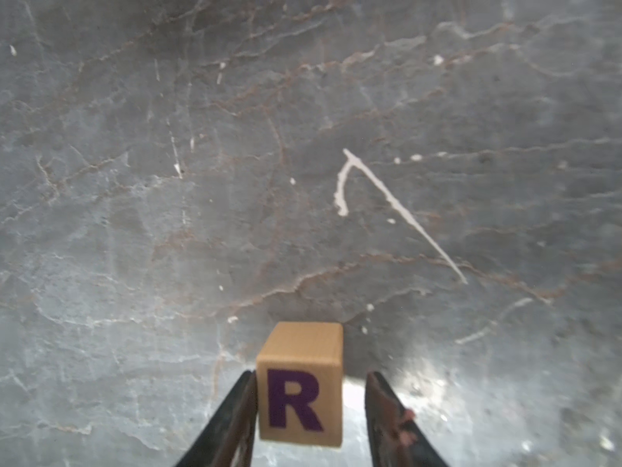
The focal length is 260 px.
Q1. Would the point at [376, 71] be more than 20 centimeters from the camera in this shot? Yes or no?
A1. no

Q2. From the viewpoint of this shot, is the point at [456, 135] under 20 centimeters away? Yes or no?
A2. yes

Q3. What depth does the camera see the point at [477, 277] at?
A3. 10.0 centimeters

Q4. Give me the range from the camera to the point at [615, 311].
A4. 9.4 centimeters

